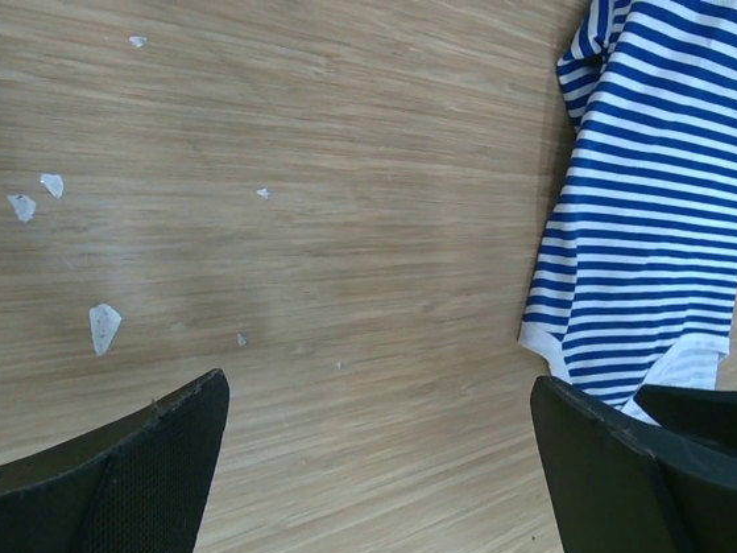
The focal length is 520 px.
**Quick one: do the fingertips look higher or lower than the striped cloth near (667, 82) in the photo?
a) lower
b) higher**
a)

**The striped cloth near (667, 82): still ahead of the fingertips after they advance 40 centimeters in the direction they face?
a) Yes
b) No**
b)

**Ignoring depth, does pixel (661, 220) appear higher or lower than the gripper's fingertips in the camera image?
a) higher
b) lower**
a)

